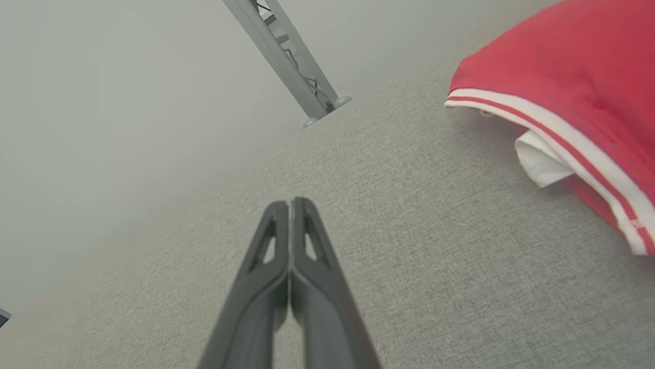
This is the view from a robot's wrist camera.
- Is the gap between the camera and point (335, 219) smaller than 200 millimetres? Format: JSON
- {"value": false}
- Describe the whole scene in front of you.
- My gripper's two dark grey fingers are close together above a plain grey, fabric-like surface. A red piece of fabric with white and red striped trim lies at the right, with a white tag-like piece showing beneath its edge. In the background there is a pale wall and a metal post with cables running along it.
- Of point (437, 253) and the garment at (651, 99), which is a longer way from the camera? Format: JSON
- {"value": "point (437, 253)"}
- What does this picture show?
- It shows my gripper over a grey textured surface, with a red garment with white trim lying to the right and a metal post standing at the back.
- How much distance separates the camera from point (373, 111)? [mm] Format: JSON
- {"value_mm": 409}
